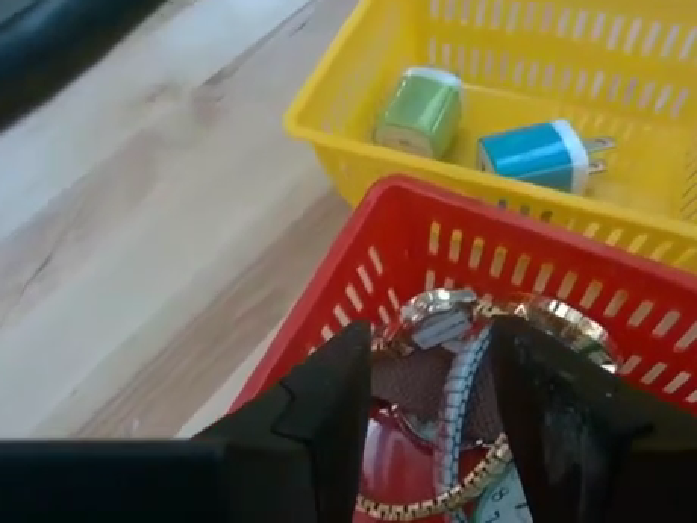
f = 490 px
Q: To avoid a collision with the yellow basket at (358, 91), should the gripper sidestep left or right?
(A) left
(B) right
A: B
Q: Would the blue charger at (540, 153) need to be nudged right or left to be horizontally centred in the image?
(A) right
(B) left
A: B
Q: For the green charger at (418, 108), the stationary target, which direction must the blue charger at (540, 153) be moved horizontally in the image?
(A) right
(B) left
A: B
